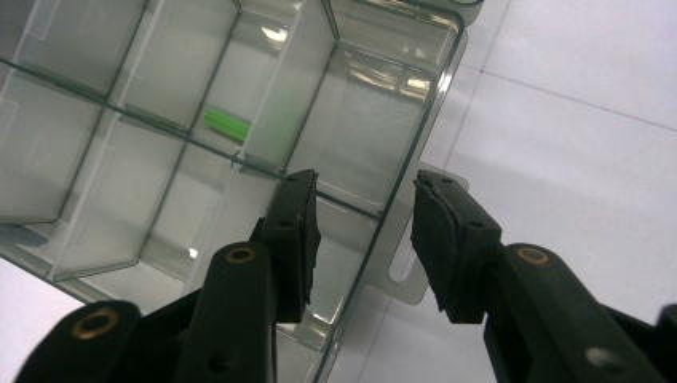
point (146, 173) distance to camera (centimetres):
14.1
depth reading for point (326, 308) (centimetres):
14.3
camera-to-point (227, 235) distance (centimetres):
12.5
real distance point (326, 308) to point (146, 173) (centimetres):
9.2
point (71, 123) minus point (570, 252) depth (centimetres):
2.4
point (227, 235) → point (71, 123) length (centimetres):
9.6
